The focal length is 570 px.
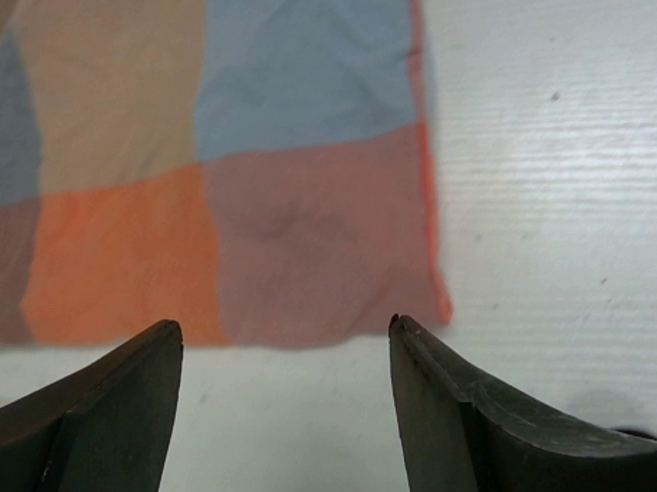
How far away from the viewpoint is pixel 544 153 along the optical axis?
0.759 ft

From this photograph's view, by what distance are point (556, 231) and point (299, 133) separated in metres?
0.112

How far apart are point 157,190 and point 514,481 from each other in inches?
9.30

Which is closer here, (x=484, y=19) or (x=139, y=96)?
(x=484, y=19)

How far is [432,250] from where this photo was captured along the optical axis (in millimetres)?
214

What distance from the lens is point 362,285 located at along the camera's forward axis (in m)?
0.222

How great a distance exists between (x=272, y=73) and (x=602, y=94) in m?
0.136

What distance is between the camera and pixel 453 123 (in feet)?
0.795

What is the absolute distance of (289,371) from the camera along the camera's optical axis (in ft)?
0.823

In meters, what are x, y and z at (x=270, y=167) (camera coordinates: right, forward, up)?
(-0.025, 0.246, 0.034)

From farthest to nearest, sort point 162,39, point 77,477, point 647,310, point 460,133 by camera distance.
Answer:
point 162,39 > point 460,133 > point 647,310 > point 77,477

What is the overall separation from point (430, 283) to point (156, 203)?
0.137 metres

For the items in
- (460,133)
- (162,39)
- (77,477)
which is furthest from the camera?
(162,39)

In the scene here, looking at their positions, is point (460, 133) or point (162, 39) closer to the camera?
point (460, 133)

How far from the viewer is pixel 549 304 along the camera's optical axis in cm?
22.5

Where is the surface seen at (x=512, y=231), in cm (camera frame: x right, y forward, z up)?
(7.4, 23.2, 0.6)

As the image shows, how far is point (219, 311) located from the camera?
9.83 inches

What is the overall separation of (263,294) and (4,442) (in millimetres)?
174

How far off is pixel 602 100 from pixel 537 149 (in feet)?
0.099

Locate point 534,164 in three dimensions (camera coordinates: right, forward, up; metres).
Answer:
(0.083, 0.232, 0.033)

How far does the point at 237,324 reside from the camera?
0.805 feet

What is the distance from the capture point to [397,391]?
5.43 inches

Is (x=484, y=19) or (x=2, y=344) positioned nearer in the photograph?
(x=484, y=19)
